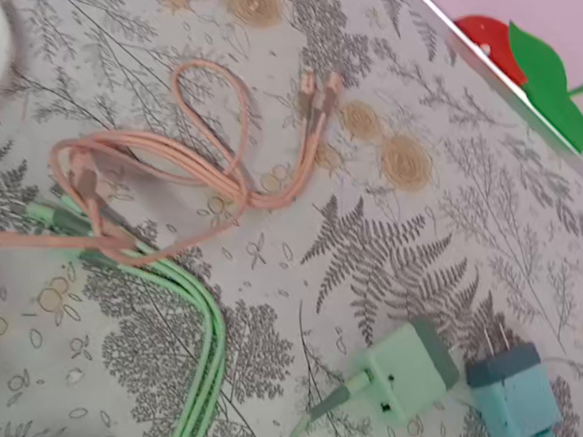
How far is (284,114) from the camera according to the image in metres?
0.399

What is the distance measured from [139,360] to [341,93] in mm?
207

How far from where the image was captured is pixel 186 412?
1.033 feet

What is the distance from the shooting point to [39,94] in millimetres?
353

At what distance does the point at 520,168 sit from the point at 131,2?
0.965ft

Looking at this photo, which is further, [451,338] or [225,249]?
[451,338]

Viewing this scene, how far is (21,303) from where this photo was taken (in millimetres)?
314

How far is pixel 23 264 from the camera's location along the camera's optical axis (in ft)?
1.051

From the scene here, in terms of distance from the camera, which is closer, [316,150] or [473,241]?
[316,150]

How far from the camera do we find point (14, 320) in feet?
1.018

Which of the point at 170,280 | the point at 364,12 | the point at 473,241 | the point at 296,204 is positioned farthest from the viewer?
the point at 364,12

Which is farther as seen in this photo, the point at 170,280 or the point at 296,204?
the point at 296,204

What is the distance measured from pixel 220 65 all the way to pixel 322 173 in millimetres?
91

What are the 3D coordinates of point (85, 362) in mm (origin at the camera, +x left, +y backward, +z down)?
(97, -313, 64)

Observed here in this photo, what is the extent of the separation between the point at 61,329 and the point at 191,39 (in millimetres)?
183

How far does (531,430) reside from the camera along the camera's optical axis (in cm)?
34.6

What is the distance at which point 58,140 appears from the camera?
34.7cm

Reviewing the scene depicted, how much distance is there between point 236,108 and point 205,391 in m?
0.162

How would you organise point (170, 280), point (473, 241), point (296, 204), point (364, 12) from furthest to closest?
point (364, 12), point (473, 241), point (296, 204), point (170, 280)

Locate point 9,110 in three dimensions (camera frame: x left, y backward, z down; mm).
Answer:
(149, -345, -56)

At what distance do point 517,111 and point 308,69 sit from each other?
181 millimetres

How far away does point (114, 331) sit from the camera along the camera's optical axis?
32.2cm

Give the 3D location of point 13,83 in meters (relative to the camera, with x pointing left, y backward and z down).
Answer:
(0.150, -0.351, -0.071)
